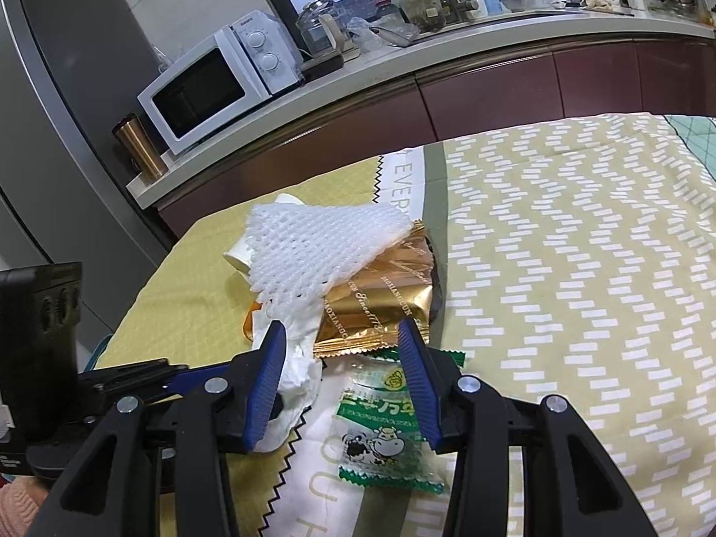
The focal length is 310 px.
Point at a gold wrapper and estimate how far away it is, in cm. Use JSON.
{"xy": [378, 301], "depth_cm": 16.7}
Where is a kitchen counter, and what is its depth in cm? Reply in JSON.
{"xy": [388, 56], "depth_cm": 54.7}
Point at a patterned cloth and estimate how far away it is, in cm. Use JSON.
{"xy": [588, 281], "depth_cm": 13.8}
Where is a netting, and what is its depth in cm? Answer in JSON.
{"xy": [318, 251], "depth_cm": 19.0}
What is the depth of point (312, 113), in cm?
58.8
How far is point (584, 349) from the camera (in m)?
0.114
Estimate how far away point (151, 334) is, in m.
0.301
